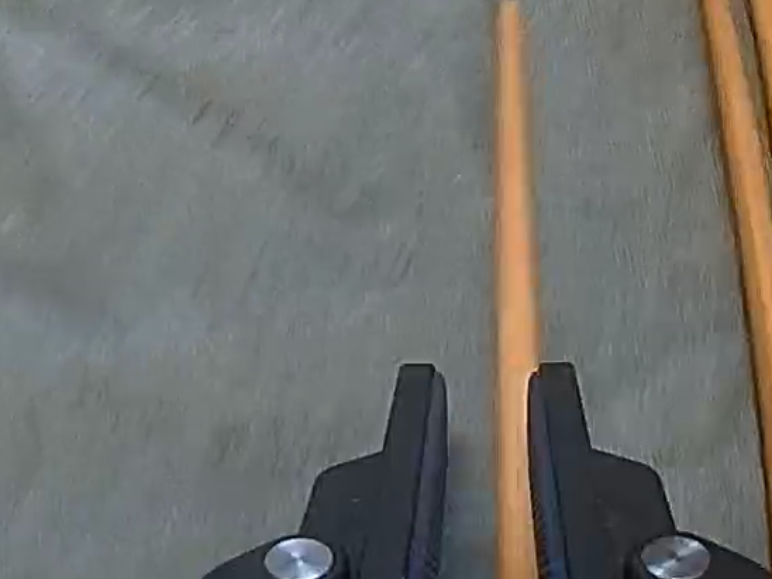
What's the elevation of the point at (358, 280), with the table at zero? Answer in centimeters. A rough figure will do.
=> 0cm.
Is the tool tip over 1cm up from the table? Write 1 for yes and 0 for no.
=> 1.
